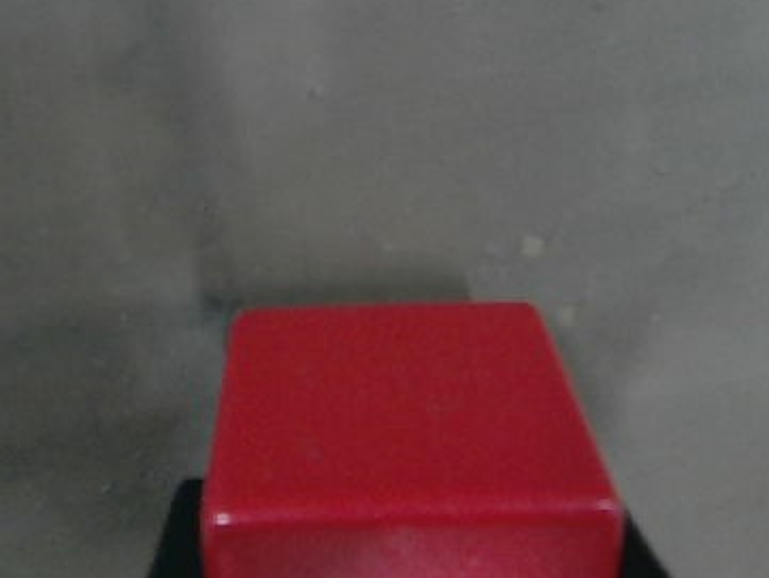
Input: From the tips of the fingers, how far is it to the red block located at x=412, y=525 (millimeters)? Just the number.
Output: 43
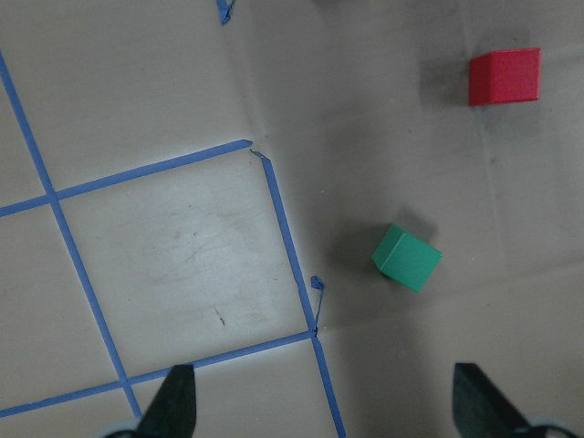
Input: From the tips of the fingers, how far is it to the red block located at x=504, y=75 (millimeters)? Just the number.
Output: 367
